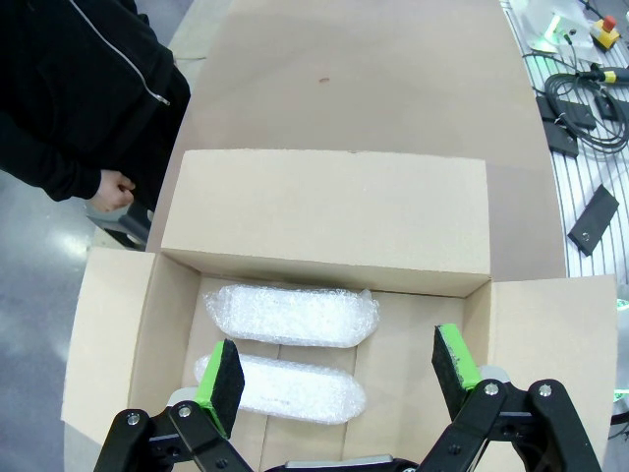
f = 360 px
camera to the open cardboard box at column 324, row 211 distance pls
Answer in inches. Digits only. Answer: 13.7
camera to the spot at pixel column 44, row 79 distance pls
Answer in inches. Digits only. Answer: 16.1
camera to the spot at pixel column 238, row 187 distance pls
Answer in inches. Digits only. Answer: 14.6
